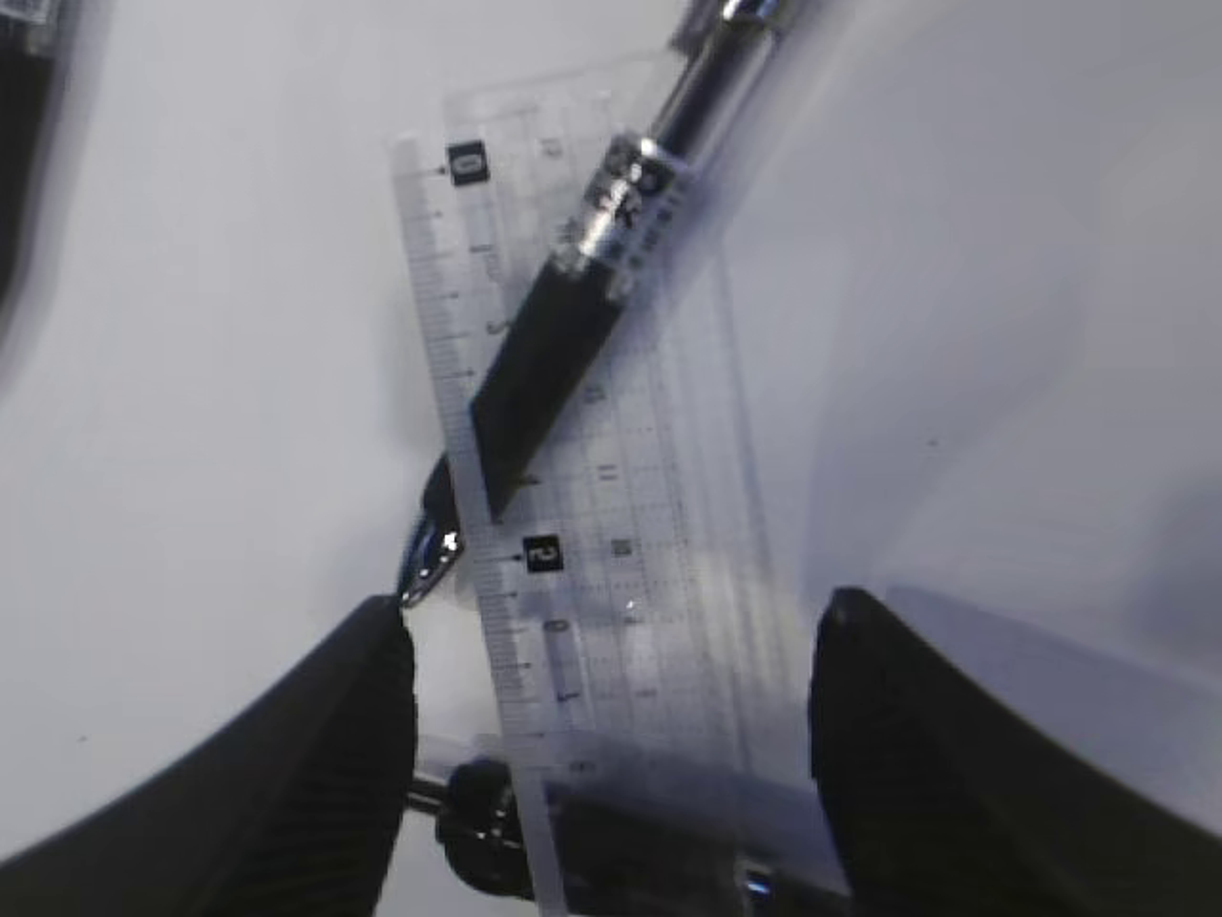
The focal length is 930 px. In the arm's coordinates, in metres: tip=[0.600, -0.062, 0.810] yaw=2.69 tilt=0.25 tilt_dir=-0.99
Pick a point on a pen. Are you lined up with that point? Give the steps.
Pen: at (583, 287)
Going straight down, the gripper lands at: (612, 601)
Gap right in the picture ≈ -0.004 m
Gap up in the picture ≈ 0.041 m
Picture right, in the arm's axes = (cos(yaw), sin(yaw)) = (cos(2.69), sin(2.69)) = (-0.900, 0.436)
Picture up, in the arm's axes = (-sin(yaw), cos(yaw)) = (-0.436, -0.900)
Move = gap right * picture right + gap up * picture up = -0.004 * (-0.900, 0.436) + 0.041 * (-0.436, -0.900) = (-0.014, -0.039) m
Target = tip + move = (0.600, -0.062) + (-0.014, -0.039) = (0.586, -0.101) m
Distance to move = sqrt((-0.014)^2 + (-0.039)^2) = 0.041 m
Lined up (within 0.02 m)? 0.041 >= 0.02, so no
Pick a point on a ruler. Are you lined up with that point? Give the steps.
Ruler: at (642, 679)
Going straight down, the gripper lands at: (612, 601)
Gap right in the picture ≈ 0.004 m
Gap up in the picture ≈ -0.011 m
Picture right, in the arm's axes = (cos(yaw), sin(yaw)) = (cos(2.69), sin(2.69)) = (-0.900, 0.436)
Picture up, in the arm's axes = (-sin(yaw), cos(yaw)) = (-0.436, -0.900)
Move = gap right * picture right + gap up * picture up = 0.004 * (-0.900, 0.436) + (-0.011) * (-0.436, -0.900) = (0.001, 0.012) m
Target = tip + move = (0.600, -0.062) + (0.001, 0.012) = (0.601, -0.050) m
Distance to move = sqrt(0.001^2 + 0.012^2) = 0.012 m
Lined up (within 0.02 m)? 0.012 < 0.02, so yes
